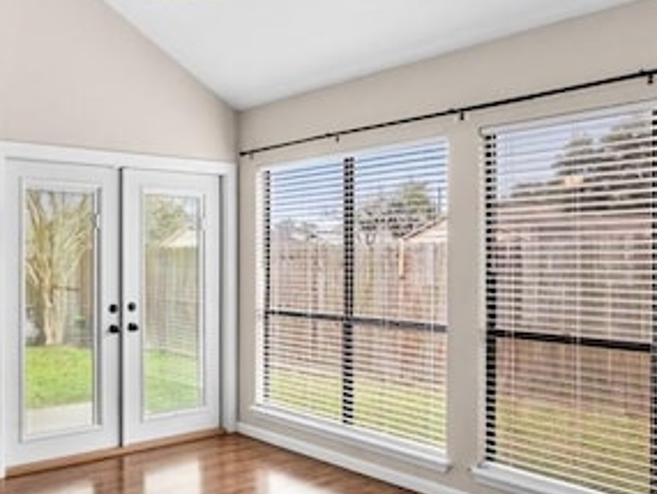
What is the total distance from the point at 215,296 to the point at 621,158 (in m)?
2.95

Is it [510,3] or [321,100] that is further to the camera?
[321,100]

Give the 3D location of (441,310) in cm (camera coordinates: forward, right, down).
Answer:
(435, 62, 37)

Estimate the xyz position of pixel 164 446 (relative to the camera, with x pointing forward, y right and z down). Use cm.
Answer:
(497, -119, 144)

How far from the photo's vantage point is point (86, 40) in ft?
14.9

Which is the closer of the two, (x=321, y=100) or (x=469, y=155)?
(x=469, y=155)

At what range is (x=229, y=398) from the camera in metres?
5.50

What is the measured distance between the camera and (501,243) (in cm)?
410

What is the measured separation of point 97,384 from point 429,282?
7.55 ft

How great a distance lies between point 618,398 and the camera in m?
3.72

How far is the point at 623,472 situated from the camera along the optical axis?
3.71 meters

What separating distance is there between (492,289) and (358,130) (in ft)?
4.35

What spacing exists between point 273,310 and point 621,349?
2422 millimetres

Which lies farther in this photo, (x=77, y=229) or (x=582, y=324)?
(x=77, y=229)

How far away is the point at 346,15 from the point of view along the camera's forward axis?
163 inches

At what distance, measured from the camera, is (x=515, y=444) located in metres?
4.05

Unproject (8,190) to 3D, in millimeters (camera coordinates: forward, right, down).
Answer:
(4186, -2060, -363)

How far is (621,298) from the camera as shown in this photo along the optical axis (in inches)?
146

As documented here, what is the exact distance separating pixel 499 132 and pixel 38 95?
2824 millimetres

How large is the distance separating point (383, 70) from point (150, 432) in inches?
117

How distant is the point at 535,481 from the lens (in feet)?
12.9
